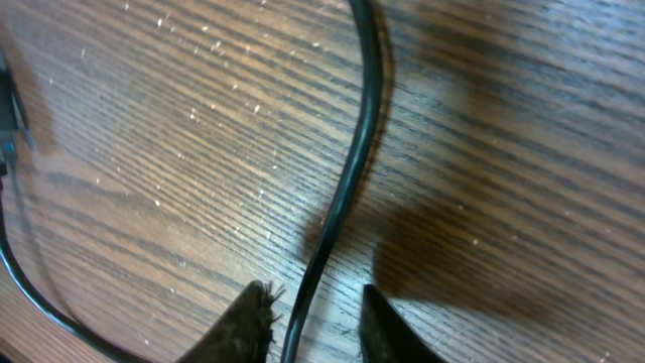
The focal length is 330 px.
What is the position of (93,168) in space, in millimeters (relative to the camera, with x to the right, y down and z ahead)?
(-94, -5, 135)

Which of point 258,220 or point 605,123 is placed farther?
point 258,220

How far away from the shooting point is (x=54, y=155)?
142 mm

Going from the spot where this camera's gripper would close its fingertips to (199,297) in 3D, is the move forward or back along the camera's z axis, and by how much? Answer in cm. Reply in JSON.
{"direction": "forward", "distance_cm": 4.2}

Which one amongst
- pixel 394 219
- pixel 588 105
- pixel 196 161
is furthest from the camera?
pixel 196 161

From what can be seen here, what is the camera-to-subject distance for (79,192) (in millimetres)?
144

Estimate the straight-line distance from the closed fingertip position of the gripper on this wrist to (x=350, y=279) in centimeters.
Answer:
1.5

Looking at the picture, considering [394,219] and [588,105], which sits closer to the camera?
[588,105]

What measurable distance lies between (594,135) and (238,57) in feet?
0.298

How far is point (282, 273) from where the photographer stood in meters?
0.115

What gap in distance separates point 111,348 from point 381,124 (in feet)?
0.626

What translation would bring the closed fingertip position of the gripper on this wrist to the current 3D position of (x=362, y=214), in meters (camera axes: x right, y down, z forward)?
(0.013, -0.025, 0.002)

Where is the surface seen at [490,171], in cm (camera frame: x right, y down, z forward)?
(4.2, -0.2, 8.0)

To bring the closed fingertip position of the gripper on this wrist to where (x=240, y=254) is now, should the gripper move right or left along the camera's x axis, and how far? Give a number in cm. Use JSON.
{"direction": "left", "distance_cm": 2.9}

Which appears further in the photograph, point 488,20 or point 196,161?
point 196,161

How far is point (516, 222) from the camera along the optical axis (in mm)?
82

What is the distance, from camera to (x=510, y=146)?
77 millimetres

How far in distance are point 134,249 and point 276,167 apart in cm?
8.5

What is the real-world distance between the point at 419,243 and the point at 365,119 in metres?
0.038

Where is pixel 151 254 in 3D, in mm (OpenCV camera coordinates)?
(-72, 32, 139)

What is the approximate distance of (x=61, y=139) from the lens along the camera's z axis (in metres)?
0.137

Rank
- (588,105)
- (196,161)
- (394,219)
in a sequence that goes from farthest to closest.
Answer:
(196,161)
(394,219)
(588,105)

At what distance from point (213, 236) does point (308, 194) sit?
0.045 meters

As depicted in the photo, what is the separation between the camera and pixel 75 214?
0.491 ft

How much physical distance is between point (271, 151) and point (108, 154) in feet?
0.244

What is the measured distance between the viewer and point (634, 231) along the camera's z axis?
7.3cm

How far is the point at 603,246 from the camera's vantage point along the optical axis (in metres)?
0.077
